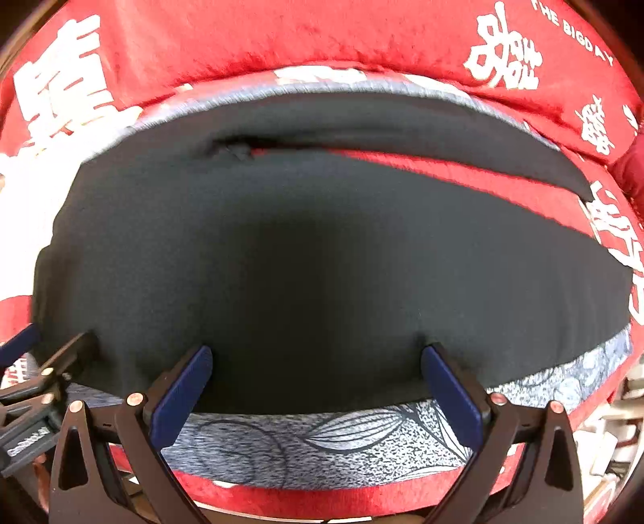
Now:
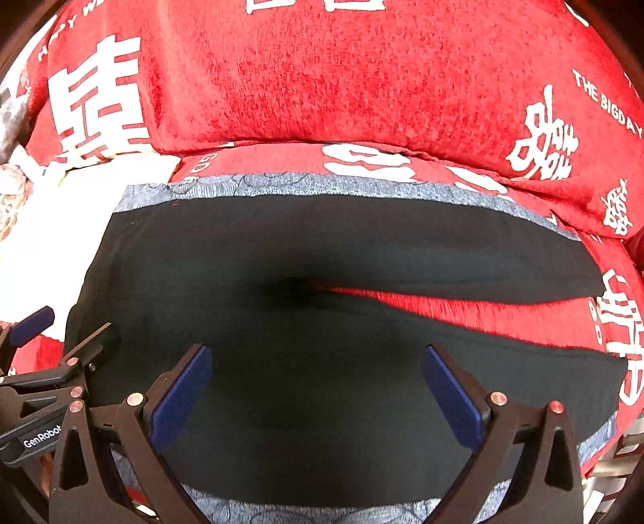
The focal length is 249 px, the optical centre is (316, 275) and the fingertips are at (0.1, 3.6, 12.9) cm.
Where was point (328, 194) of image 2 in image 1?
[277, 95]
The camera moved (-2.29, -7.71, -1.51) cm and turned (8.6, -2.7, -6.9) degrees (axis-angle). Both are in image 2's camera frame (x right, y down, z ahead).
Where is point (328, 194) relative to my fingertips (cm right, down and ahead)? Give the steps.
Match in image 1: (277, 95)
Lens distortion: too large to triangulate
Estimated depth ≈ 25.1 cm
Right of the camera ≈ 1.2 cm
Down from the camera ≈ -8.5 cm
From the fingertips = (right, down, depth) - fingertips = (1.2, -8.5, 25.1) - (0.1, 3.6, 12.9) = (1.1, -12.1, 12.2) cm
Is that point where the fingertips would close? no
